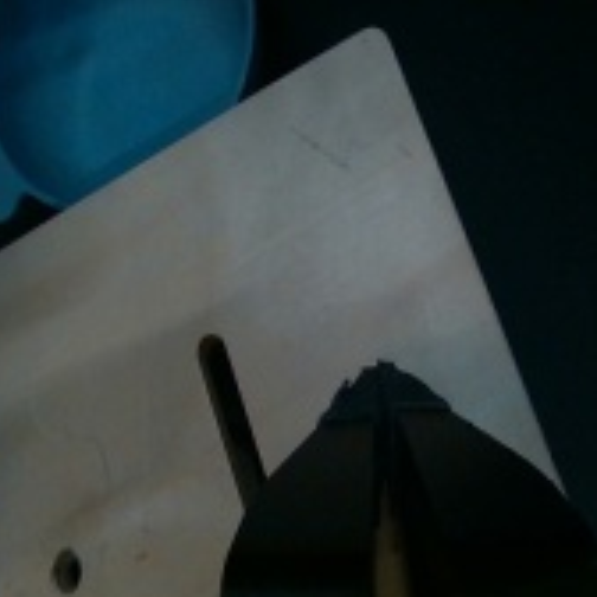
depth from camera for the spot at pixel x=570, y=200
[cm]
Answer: 28.9 centimetres.
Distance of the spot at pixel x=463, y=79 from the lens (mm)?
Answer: 310 millimetres from the camera.
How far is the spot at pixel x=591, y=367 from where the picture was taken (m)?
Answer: The camera is 0.272 metres from the spot at pixel x=591, y=367.
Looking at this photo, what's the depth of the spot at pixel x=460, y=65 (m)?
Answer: The depth is 0.311 metres.
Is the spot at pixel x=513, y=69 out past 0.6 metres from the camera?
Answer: no
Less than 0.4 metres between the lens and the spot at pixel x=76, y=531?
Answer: yes
